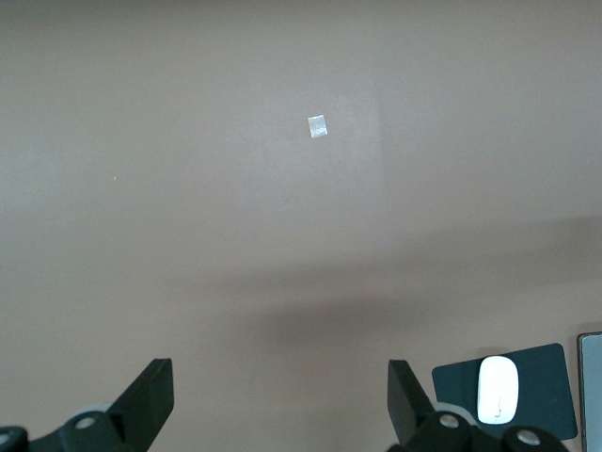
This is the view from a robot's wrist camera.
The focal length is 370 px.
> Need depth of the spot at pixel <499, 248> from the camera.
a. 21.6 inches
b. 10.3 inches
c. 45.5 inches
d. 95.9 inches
a. 21.6 inches
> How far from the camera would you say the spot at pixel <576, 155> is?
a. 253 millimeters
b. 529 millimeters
b. 529 millimeters
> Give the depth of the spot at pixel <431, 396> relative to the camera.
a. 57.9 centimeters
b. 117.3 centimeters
a. 57.9 centimeters
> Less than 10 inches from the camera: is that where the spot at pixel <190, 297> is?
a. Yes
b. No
b. No
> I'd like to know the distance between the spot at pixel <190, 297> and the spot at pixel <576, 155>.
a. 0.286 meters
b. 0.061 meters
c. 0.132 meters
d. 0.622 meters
d. 0.622 meters
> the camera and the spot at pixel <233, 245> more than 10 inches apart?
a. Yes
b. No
a. Yes
